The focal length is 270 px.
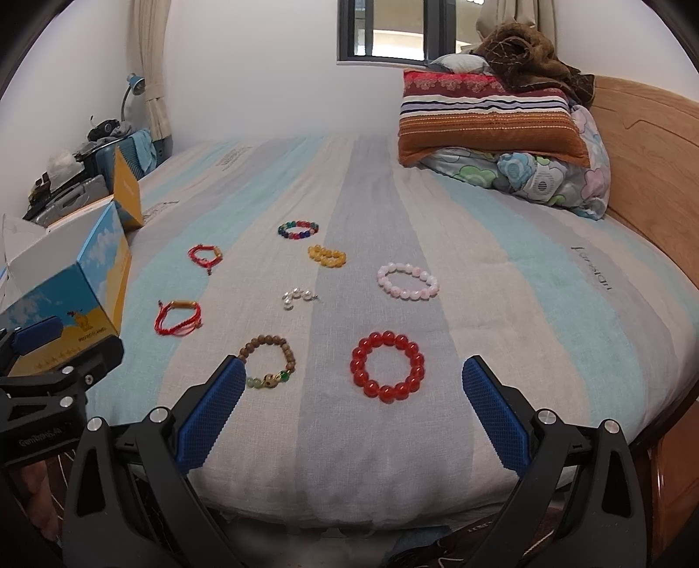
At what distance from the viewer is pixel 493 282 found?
13.22 inches

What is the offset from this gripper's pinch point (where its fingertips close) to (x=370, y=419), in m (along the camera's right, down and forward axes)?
(0.010, 0.071, 0.067)

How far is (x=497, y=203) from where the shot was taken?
62.8cm

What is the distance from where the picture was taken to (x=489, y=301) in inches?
12.06

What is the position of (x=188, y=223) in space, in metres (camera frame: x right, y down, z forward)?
(-0.361, -0.133, 0.485)

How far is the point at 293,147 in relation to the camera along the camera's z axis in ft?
3.402

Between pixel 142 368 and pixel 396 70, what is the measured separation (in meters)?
1.395

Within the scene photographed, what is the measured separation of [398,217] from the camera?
497 millimetres

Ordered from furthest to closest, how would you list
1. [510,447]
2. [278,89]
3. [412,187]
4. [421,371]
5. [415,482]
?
[278,89] → [412,187] → [421,371] → [415,482] → [510,447]

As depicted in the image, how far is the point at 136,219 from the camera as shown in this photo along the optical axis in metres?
0.458

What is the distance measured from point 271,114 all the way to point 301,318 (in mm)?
1243

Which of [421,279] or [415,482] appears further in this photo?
[421,279]

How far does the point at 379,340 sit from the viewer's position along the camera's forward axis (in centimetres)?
25.9

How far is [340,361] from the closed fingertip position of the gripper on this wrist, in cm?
11.8

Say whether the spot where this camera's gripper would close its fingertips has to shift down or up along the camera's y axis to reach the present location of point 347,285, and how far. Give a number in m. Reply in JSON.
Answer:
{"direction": "up", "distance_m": 0.035}

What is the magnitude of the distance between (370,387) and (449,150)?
32.48 inches

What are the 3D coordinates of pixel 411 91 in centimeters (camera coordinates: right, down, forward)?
(20.2, -72.4, 80.4)

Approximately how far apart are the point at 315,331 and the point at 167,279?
24.8 centimetres

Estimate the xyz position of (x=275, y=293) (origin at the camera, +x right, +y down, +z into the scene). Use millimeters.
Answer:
(-97, 11, 310)

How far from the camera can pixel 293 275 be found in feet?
1.110

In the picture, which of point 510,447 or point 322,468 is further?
point 322,468

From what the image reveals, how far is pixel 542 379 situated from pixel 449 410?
0.367 feet

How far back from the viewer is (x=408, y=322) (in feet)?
0.920

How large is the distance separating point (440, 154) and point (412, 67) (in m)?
0.622

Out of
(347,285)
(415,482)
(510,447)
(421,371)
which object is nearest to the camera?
(510,447)

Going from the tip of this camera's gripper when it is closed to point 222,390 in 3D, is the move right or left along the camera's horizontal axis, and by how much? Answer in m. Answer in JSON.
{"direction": "left", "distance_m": 0.052}

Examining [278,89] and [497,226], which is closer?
[497,226]
